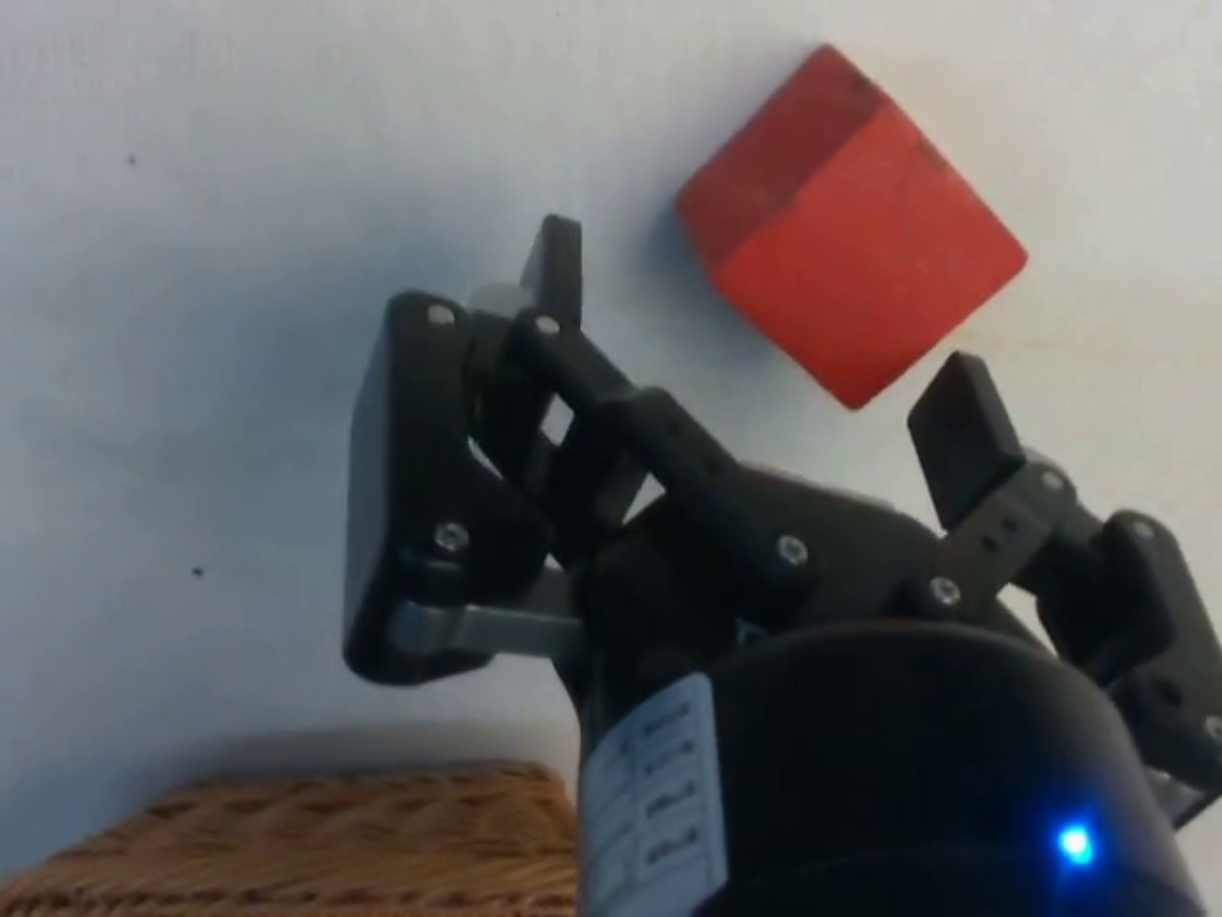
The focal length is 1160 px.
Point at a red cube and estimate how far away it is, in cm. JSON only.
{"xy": [829, 220], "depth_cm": 23.2}
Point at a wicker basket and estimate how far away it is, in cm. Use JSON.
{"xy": [478, 841], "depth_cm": 32.1}
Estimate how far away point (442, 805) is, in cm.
34.3
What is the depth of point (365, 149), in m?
0.261
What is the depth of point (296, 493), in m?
0.307
